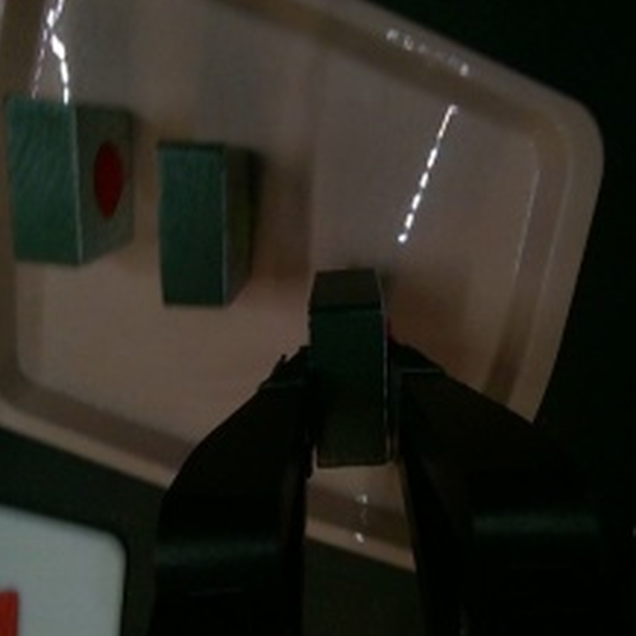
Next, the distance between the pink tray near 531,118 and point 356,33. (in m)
Just about 0.065 m.
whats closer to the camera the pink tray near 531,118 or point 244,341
It looks like the pink tray near 531,118 is nearer.
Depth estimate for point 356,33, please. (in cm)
Roughly 15.4 cm.
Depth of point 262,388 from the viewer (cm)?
It's roughly 11.2 cm from the lens.
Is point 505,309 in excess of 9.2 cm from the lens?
Yes
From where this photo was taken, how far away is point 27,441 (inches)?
It's roughly 8.0 in from the lens.
